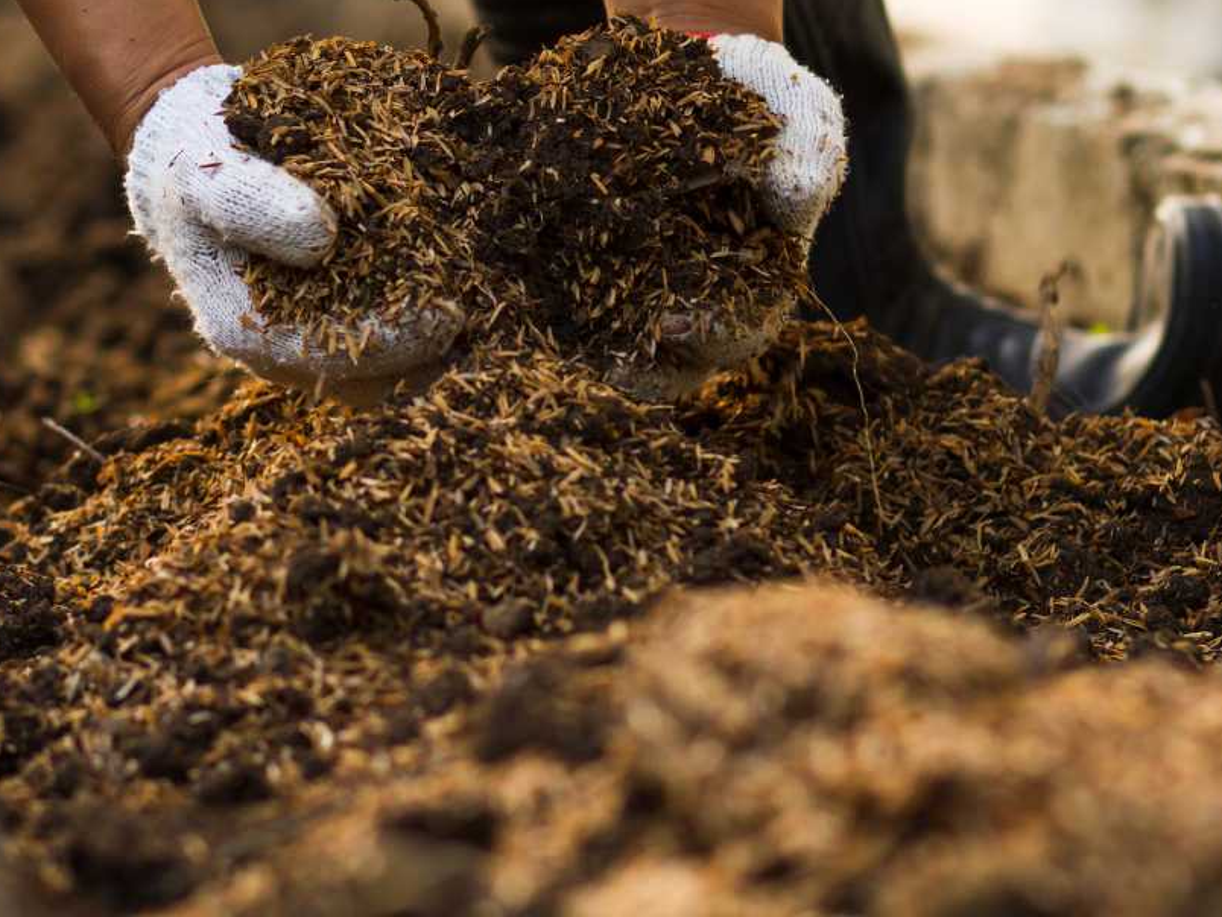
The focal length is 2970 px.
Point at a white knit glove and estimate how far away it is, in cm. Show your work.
Position in the image: (781, 199)
Opposite edges: (677, 396), (807, 72)
Size in the image = √((807 - 677)² + (396 - 72)²) = 349 px
True size ≈ 13.5 cm
Depth = focal length × true size / size in the image = 2970 × 13.5 / 349 = 114.9 cm
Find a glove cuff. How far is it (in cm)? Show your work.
Position in the image: (169, 139)
Opposite edges: (134, 230), (208, 64)
Size in the image = √((208 - 134)² + (230 - 64)²) = 182 px
True size ≈ 7.0 cm
Depth = focal length × true size / size in the image = 2970 × 7.0 / 182 = 114.2 cm
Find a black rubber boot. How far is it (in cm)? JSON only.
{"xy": [874, 222], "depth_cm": 153.6}
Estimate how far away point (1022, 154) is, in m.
1.696
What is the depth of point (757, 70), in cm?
115.9
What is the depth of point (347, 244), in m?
1.109
